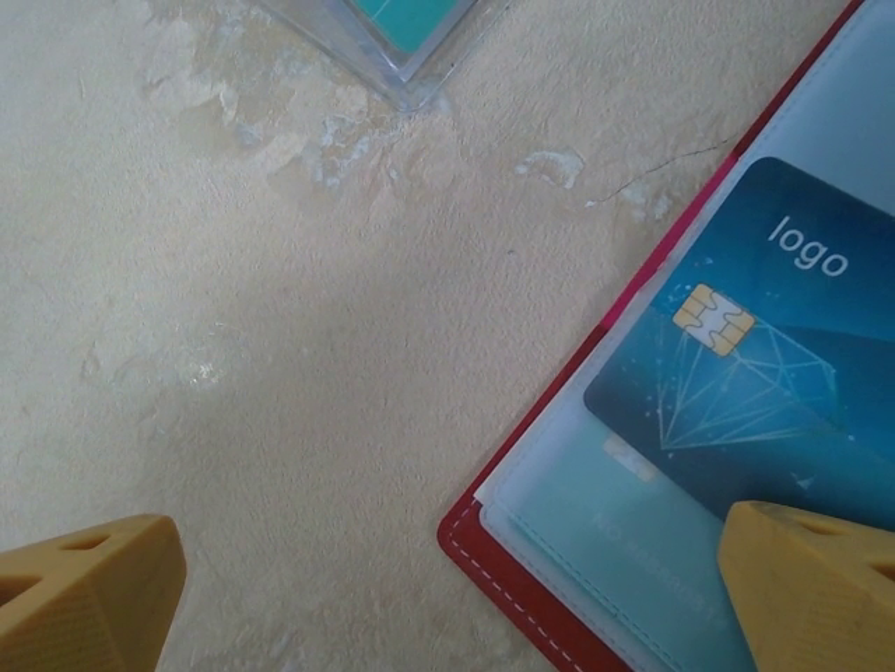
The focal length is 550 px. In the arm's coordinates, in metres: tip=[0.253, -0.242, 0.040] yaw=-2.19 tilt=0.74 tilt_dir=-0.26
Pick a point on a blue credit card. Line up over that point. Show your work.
Blue credit card: pixel (747, 384)
Where the gripper would land: (481, 518)
Error right in the picture ≈ 0.050 m
Error up in the picture ≈ 0.025 m
Picture right, in the arm's axes = (cos(yaw), sin(yaw)) = (cos(-2.19), sin(-2.19)) = (-0.580, -0.814)
Picture up, in the arm's axes = (-sin(yaw), cos(yaw)) = (0.814, -0.580)
Move = error right * picture right + error up * picture up = 0.050 * (-0.580, -0.814) + 0.025 * (0.814, -0.580) = (-0.009, -0.055) m
Target = tip + move = (0.253, -0.242) + (-0.009, -0.055) = (0.244, -0.297) m
Distance to move = sqrt((-0.009)^2 + (-0.055)^2) = 0.056 m
Lined up before moving (within 0.02 m)? 0.056 >= 0.02, so no
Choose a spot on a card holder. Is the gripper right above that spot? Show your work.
Card holder: pixel (585, 518)
Where the gripper would land: (481, 518)
Error right in the picture ≈ 0.022 m
Error up in the picture ≈ 0.001 m
Picture right, in the arm's axes = (cos(yaw), sin(yaw)) = (cos(-2.19), sin(-2.19)) = (-0.580, -0.814)
Picture up, in the arm's axes = (-sin(yaw), cos(yaw)) = (0.814, -0.580)
Move = error right * picture right + error up * picture up = 0.022 * (-0.580, -0.814) + 0.001 * (0.814, -0.580) = (-0.012, -0.018) m
Target = tip + move = (0.253, -0.242) + (-0.012, -0.018) = (0.241, -0.260) m
Distance to move = sqrt((-0.012)^2 + (-0.018)^2) = 0.022 m
Lined up (within 0.02 m)? 0.022 >= 0.02, so no
